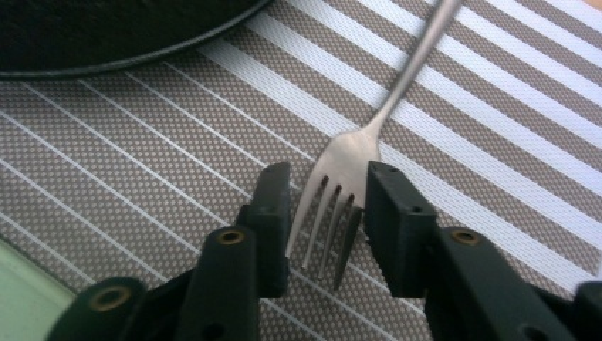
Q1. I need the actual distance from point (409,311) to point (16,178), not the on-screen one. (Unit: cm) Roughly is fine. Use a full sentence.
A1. The direct distance between point (409,311) and point (16,178) works out to 14 centimeters.

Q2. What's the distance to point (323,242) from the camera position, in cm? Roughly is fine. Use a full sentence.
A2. Seen from the camera, point (323,242) lies at a depth of 11 centimeters.

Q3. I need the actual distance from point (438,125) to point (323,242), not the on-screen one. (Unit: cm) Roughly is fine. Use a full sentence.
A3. Point (438,125) and point (323,242) sit about 7 centimeters from each other.

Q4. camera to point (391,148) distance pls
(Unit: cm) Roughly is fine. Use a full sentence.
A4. Judging by eye, point (391,148) is 12 centimeters from the camera.

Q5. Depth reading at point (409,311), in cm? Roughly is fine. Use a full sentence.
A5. The range from the camera to point (409,311) is 10 centimeters.

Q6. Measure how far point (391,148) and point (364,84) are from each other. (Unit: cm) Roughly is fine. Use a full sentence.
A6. The estimated distance from point (364,84) to point (391,148) is 3 centimeters.

